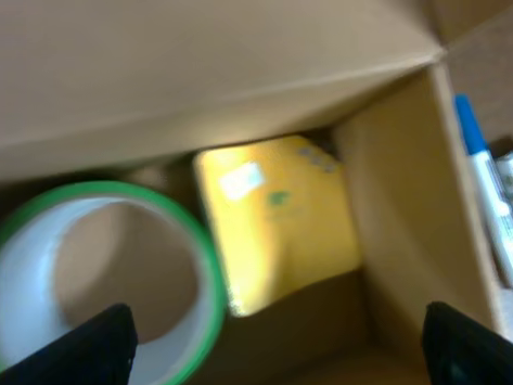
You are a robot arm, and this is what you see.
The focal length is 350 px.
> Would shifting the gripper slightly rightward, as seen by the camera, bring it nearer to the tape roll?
No
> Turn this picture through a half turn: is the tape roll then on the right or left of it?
Right
